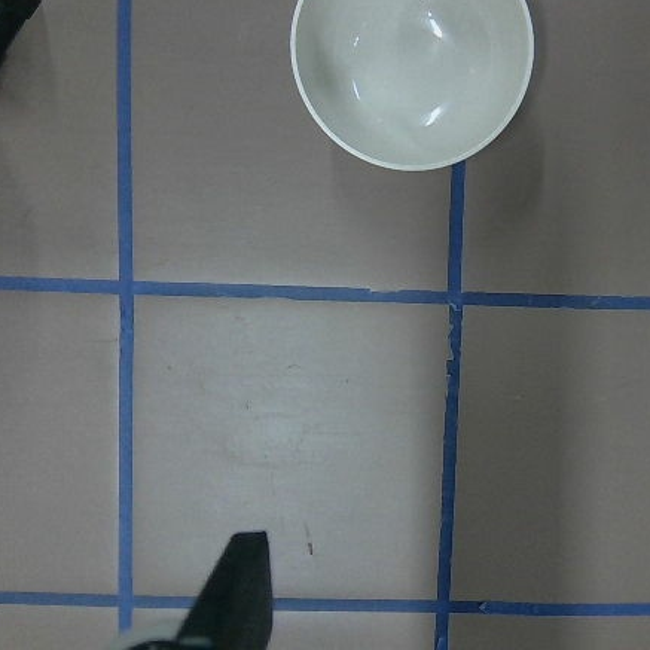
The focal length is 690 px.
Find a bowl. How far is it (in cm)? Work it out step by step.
Pixel: (414, 43)
Edges: (292, 53), (533, 53)
Apparent size = 533 − 292 = 241 px
Physical size ≈ 15.6 cm
Depth = focal length × physical size / apparent size = 690 × 15.6 / 241 = 44.7 cm
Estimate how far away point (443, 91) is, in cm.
49.5
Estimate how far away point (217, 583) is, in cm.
12.2
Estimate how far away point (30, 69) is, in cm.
48.2
